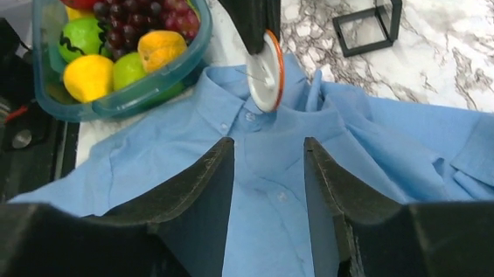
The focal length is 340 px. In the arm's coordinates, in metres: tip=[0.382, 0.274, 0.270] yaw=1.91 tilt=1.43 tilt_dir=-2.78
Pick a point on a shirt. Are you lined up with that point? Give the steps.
Shirt: at (414, 151)
Spot straight below the gripper: (312, 242)
Error right in the image ≈ 0.100 m
Error up in the image ≈ 0.057 m
Image right, in the arm's axes = (cos(yaw), sin(yaw)) = (cos(1.91), sin(1.91)) = (-0.333, 0.943)
Image up, in the arm's axes = (-sin(yaw), cos(yaw)) = (-0.943, -0.333)
Move = error right * image right + error up * image up = 0.100 * (-0.333, 0.943) + 0.057 * (-0.943, -0.333) = (-0.087, 0.075) m
New position = tip + move = (0.382, 0.274) + (-0.087, 0.075) = (0.295, 0.349) m
Distance to move = sqrt((-0.087)^2 + 0.075^2) = 0.115 m
Lined up (within 0.02 m)? 0.115 >= 0.02, so no
